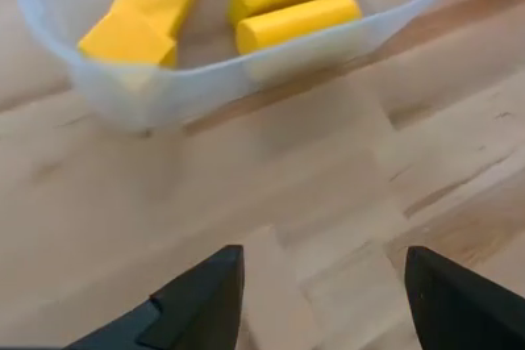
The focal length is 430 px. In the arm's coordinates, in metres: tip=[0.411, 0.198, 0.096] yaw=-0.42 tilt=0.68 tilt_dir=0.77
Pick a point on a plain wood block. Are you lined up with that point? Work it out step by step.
Plain wood block: at (280, 319)
Going straight down, the gripper lands at: (252, 289)
Offset right in the picture ≈ 0.014 m
Offset up in the picture ≈ -0.014 m
Picture right, in the arm's axes = (cos(yaw), sin(yaw)) = (cos(-0.42), sin(-0.42)) = (0.913, -0.408)
Picture up, in the arm's axes = (-sin(yaw), cos(yaw)) = (0.408, 0.913)
Move = offset right × picture right + offset up × picture up = 0.014 × (0.913, -0.408) + (-0.014) × (0.408, 0.913) = (0.007, -0.018) m
Target = tip + move = (0.411, 0.198) + (0.007, -0.018) = (0.418, 0.180) m
Distance to move = √(0.007² + (-0.018)²) = 0.019 m
Lined up (within 0.02 m)? 0.019 < 0.02, so yes
